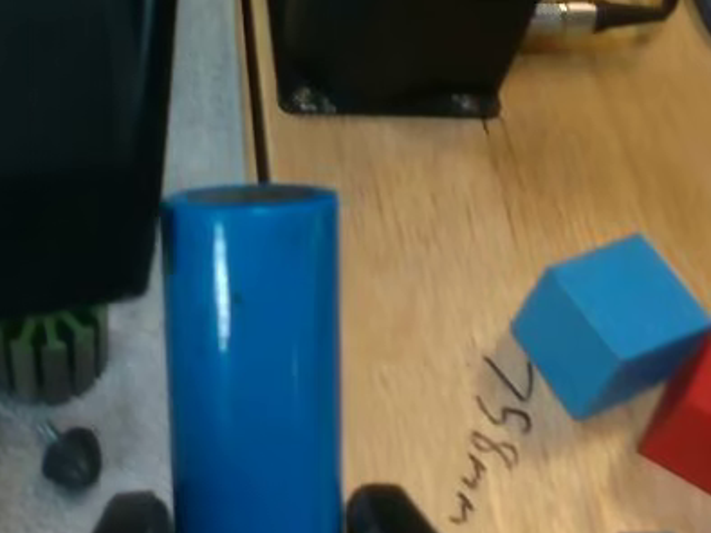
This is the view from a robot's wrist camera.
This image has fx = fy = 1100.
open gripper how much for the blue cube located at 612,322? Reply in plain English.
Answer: Width-wise, the blue cube located at 612,322 comes in at 5.6 cm.
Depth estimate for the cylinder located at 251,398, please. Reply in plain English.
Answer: The camera sees the cylinder located at 251,398 at a depth of 9.1 cm.
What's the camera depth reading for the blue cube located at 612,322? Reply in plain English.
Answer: The blue cube located at 612,322 lies at roughly 36.2 cm from the camera.
